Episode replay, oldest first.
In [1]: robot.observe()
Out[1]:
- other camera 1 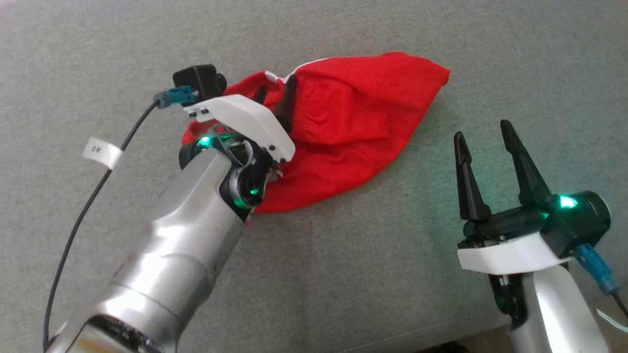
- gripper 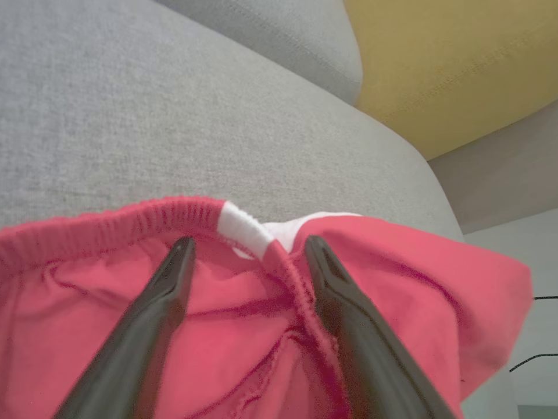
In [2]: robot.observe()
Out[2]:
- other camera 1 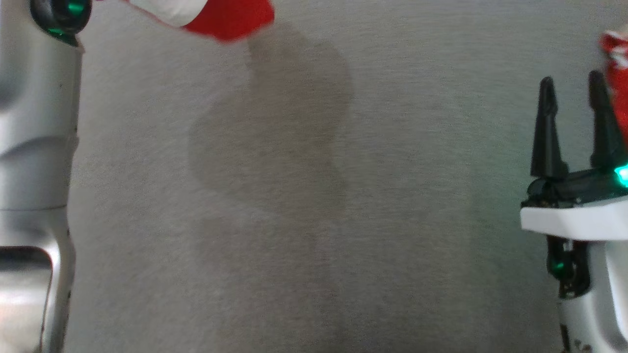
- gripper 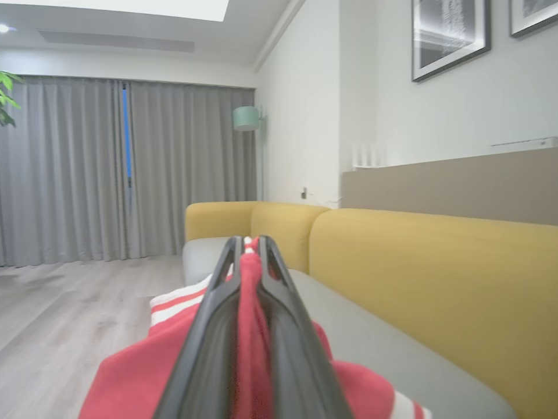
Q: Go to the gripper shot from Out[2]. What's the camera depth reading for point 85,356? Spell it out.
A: one hundred twenty centimetres
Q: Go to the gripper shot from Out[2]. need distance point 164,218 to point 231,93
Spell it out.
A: one hundred seventy-one centimetres
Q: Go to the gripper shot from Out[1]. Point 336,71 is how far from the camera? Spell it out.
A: fifty centimetres
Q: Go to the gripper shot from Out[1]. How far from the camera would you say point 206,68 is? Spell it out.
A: eighteen centimetres
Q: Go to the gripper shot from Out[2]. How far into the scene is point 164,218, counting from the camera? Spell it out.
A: three hundred twenty-four centimetres
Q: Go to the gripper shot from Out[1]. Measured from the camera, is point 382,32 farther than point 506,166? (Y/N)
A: N
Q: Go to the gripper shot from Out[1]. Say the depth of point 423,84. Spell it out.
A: fifty-three centimetres
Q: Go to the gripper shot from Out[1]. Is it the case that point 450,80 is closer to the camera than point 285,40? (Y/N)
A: N
